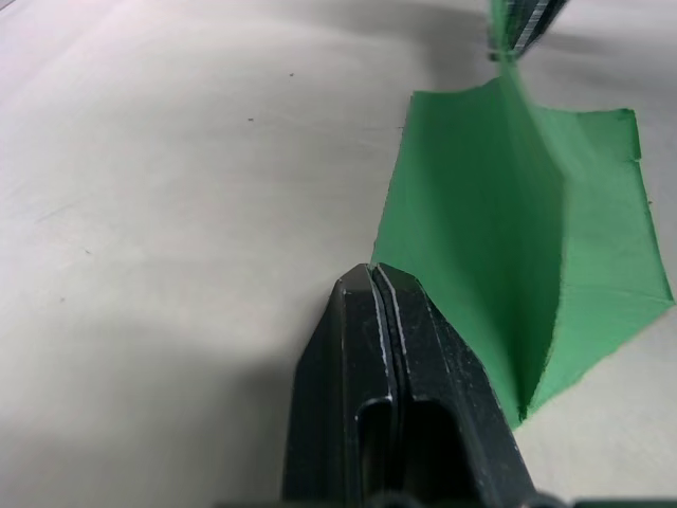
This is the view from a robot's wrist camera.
Is it the spot at (420,231) or the spot at (149,111) that's farther from the camera? Reply in plain English.
Answer:
Farther: the spot at (149,111)
Between the spot at (94,277) and the spot at (630,90), which is nearer the lens? Reply in plain English.
Answer:
Pretty sure it's the spot at (94,277).
What's farther from the viewpoint: the spot at (581,392) or the spot at (46,126)? Reply in plain English.
Answer:
The spot at (46,126), it's more distant.
What's the camera's distance to the spot at (258,107)? Reply in plain English.
Answer:
Around 14.3 cm.
distance from the spot at (46,126) to the spot at (630,90)? Reply in plain English.
Answer:
Roughly 20.5 cm in a straight line.
